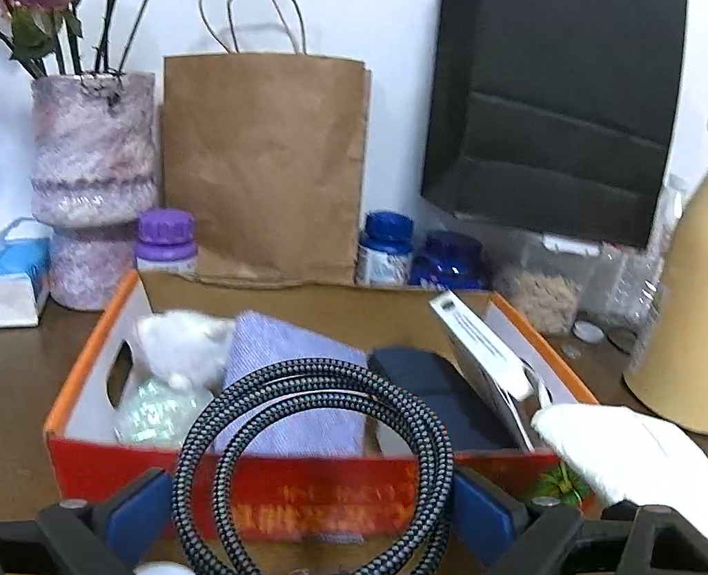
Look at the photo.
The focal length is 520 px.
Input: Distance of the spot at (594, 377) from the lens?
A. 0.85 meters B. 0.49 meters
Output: B. 0.49 meters
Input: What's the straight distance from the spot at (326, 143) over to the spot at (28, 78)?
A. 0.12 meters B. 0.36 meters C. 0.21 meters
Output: B. 0.36 meters
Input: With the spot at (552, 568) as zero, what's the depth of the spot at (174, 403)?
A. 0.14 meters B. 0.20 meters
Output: B. 0.20 meters
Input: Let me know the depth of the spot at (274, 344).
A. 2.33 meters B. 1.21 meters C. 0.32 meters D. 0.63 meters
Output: C. 0.32 meters
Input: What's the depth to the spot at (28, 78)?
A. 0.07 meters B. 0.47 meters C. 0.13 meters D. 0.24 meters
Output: B. 0.47 meters
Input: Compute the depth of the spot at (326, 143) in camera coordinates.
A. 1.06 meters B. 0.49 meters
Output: B. 0.49 meters
